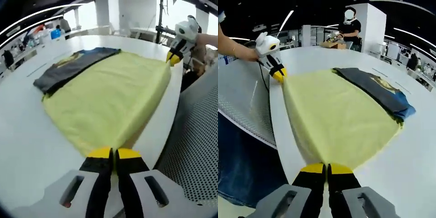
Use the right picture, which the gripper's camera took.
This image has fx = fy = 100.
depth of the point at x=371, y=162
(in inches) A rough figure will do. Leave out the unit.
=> 5
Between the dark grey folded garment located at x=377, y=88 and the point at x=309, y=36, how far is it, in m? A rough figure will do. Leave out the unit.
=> 5.76
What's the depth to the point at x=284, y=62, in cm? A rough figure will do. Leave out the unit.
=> 55
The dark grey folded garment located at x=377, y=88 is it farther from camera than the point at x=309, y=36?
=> No.
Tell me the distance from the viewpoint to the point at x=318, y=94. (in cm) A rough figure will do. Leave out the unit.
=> 25
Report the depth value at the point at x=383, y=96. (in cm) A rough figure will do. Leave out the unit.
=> 27
